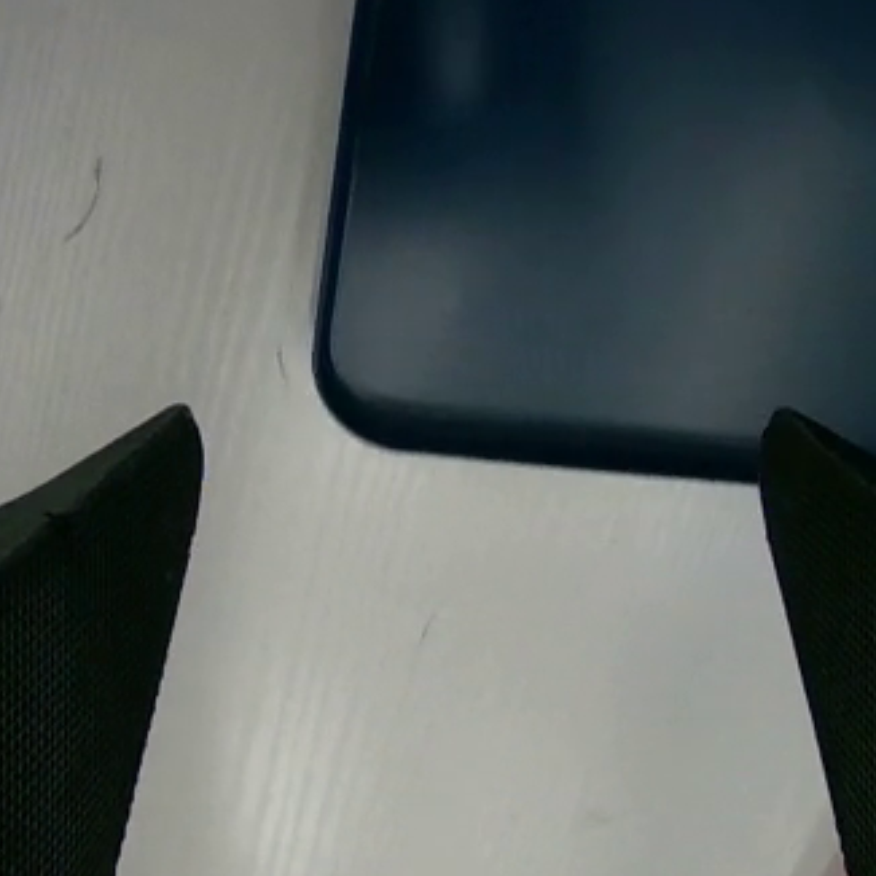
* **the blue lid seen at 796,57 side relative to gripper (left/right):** Right
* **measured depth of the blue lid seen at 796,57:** 23.0 centimetres
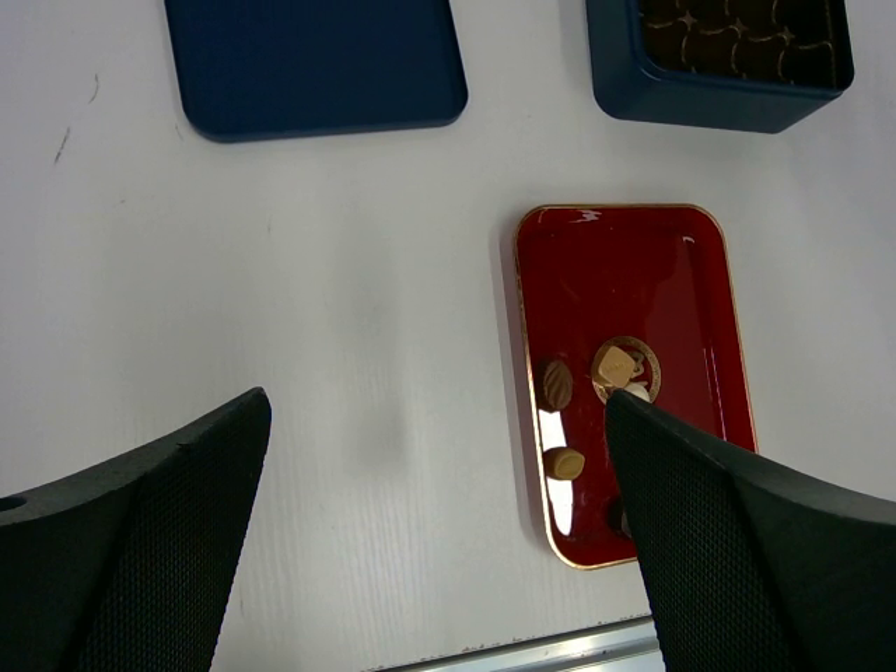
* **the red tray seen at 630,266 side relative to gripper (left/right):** Right
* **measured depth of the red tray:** 40.0 centimetres
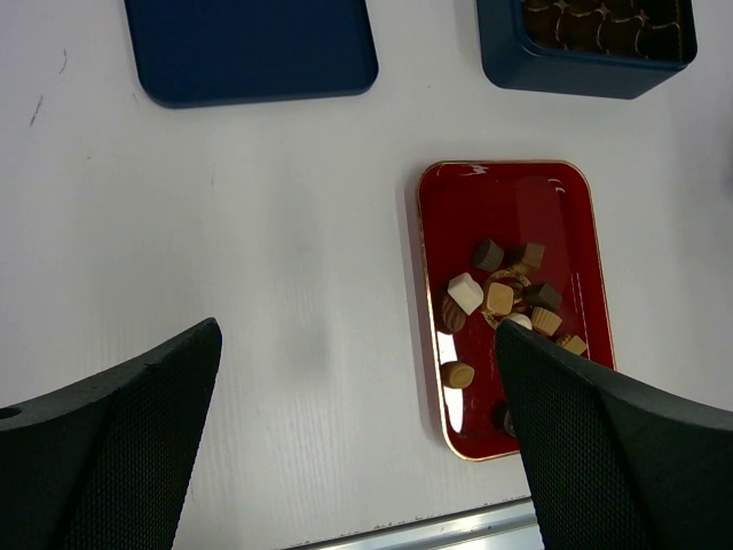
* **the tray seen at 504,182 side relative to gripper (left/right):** Right
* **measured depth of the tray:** 39.8 centimetres
